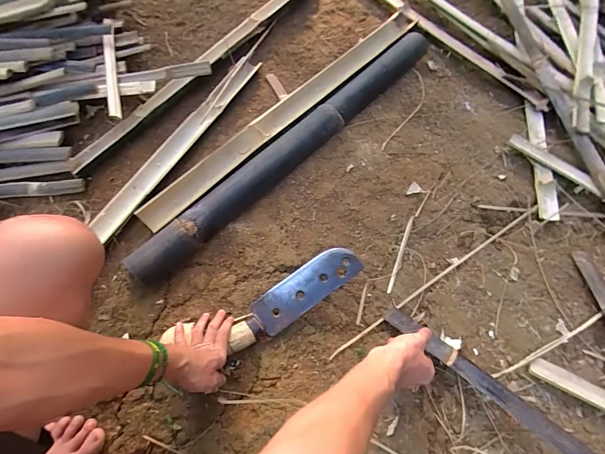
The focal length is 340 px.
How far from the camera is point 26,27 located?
2.630ft

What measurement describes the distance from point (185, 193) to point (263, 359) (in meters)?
0.381

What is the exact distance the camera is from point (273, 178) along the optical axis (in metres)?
0.746

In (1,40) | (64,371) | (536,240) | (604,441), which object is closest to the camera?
(64,371)

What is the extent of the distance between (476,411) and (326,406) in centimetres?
35.8

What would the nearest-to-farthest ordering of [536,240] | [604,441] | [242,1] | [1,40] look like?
[604,441], [536,240], [1,40], [242,1]

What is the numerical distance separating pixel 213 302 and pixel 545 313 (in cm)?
62.3

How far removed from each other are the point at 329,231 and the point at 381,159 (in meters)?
0.215

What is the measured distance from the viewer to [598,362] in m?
0.604

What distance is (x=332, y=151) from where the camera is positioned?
781 millimetres

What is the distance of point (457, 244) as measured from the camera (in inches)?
27.67

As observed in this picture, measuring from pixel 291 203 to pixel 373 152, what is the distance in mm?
225

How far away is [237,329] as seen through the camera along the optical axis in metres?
0.593

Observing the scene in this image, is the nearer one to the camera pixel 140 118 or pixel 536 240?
pixel 536 240

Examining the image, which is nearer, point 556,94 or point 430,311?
point 430,311

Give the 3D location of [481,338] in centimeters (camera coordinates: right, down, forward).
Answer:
(32.9, 20.4, 62.7)

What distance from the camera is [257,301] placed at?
2.020 ft

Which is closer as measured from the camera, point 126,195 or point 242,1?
point 126,195

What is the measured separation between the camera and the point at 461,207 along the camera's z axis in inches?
28.79

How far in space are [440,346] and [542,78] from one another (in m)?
0.708

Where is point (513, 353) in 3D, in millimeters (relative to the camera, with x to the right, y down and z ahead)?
(375, 224, 607)

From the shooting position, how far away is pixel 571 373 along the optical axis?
0.587 m

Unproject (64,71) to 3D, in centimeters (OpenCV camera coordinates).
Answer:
(-54.1, -35.3, 77.7)
